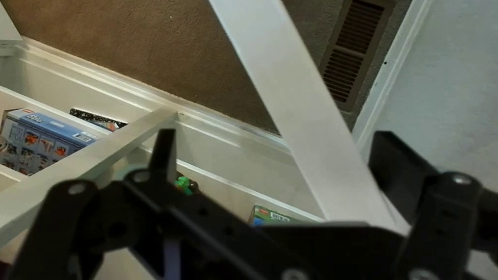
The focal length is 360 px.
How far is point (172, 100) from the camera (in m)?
1.13
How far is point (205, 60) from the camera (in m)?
1.14
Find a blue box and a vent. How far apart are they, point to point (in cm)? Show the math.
Blue box: at (38, 139), depth ≈ 74.4 cm
Vent: at (365, 12), depth ≈ 104.5 cm
Gap in the image plane ≈ 88.0 cm
Depth gap = 104.5 − 74.4 = 30.1 cm
Total distance = √(gap in the image plane² + depth gap²) = √(88.0² + 30.1²) = 93.0 cm
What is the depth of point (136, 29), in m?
1.16
